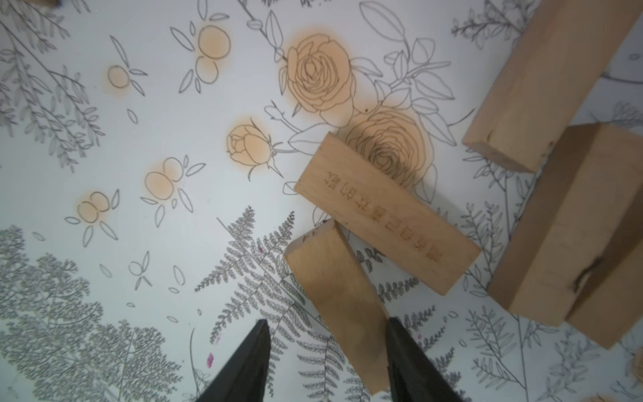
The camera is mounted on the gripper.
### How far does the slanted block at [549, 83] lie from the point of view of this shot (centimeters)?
About 7.9 centimeters.

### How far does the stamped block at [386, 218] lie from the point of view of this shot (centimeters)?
About 8.9 centimeters.

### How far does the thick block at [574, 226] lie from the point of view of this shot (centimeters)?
About 8.9 centimeters.

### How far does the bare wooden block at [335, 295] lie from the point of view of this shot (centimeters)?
About 9.6 centimeters.

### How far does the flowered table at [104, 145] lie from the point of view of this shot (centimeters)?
About 10.1 centimeters.

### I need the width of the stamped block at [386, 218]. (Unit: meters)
Around 0.025 meters, I'd say.

